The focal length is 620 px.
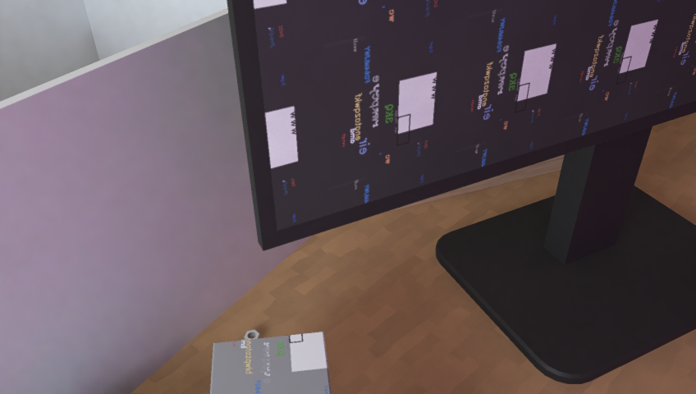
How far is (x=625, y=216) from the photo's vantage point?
21.61 inches

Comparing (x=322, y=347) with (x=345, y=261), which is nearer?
(x=322, y=347)

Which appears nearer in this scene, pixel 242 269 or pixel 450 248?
pixel 242 269

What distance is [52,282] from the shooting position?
334mm

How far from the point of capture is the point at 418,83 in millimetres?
320

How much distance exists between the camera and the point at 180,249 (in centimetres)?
41.1

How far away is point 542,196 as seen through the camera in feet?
1.940

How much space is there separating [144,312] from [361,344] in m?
0.153

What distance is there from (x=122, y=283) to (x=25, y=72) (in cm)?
32.0

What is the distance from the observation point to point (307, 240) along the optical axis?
0.544 metres

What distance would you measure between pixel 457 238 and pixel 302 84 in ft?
0.914

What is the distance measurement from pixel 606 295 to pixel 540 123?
0.170m

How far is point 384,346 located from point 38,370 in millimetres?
223

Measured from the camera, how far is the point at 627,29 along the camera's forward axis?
370 mm

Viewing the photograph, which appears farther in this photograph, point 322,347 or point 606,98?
point 606,98

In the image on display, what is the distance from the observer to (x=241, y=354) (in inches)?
13.62

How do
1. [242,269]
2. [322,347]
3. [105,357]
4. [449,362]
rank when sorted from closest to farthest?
[322,347] → [105,357] → [449,362] → [242,269]

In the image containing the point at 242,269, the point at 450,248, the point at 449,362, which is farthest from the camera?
the point at 450,248

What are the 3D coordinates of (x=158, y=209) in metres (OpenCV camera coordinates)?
(-0.117, 0.008, 0.383)

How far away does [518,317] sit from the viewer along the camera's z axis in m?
0.454

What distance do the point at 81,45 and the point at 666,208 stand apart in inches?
22.98

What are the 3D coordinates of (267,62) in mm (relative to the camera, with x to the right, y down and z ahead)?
(-36, -59, 275)

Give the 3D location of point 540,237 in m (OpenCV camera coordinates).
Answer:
(0.163, 0.034, 0.527)
